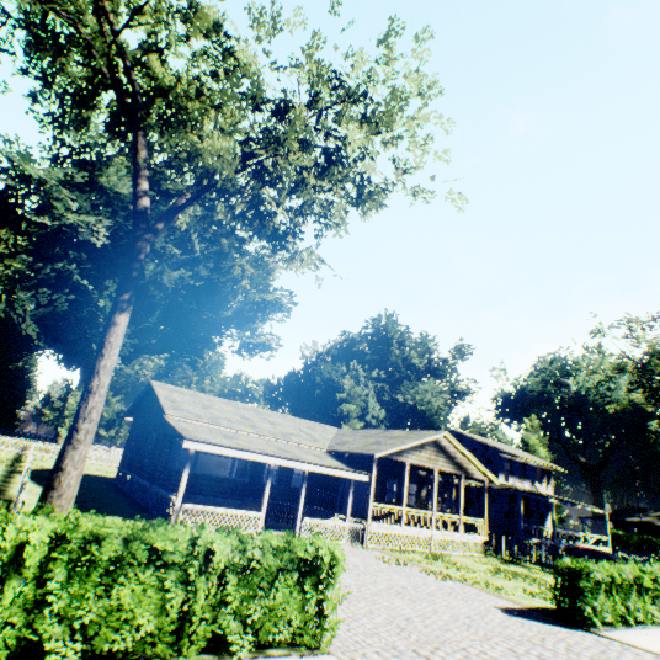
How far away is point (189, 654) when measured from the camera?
602 cm

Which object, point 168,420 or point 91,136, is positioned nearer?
point 168,420

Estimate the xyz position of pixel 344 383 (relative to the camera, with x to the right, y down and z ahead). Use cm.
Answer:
(168, 707, 5294)

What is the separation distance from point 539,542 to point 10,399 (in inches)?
2384

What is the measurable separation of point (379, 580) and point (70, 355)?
158 ft

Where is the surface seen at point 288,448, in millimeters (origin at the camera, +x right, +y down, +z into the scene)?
(-2336, 6479, 21651)

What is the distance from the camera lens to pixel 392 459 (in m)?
24.0

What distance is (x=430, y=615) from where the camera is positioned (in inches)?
441

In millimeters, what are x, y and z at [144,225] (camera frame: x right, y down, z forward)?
(-5430, -3040, 11060)

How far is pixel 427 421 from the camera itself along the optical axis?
56.8m

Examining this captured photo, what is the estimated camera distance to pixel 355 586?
12535 millimetres

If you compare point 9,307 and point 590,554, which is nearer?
point 590,554

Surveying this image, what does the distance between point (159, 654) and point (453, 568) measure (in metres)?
17.1

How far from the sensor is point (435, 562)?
20.0 m

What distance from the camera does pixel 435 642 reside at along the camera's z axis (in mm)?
9201

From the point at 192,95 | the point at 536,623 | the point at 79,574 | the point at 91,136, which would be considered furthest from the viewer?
the point at 91,136

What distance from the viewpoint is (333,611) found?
7.71 metres

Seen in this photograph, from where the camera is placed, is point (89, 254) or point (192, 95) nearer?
point (192, 95)

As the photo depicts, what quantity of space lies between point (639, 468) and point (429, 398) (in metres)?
57.0

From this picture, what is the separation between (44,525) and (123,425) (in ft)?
188

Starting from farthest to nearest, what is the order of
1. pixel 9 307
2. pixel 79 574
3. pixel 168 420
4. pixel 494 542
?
1. pixel 9 307
2. pixel 494 542
3. pixel 168 420
4. pixel 79 574

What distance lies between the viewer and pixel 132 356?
2049 inches

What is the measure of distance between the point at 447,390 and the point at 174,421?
157 ft
